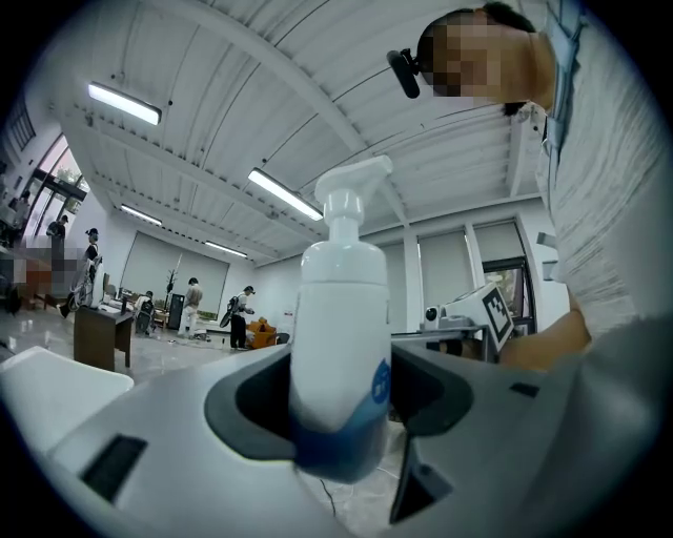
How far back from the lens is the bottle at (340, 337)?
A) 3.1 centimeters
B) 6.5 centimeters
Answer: B
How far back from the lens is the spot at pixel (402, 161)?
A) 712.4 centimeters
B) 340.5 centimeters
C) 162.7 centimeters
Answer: C
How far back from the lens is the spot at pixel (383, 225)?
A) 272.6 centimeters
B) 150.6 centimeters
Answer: A
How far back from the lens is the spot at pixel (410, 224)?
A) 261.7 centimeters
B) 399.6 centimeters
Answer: A
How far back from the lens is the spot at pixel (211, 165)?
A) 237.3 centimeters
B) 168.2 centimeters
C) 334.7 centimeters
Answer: B
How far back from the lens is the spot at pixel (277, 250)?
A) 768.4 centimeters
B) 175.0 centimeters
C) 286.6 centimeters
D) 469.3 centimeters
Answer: D
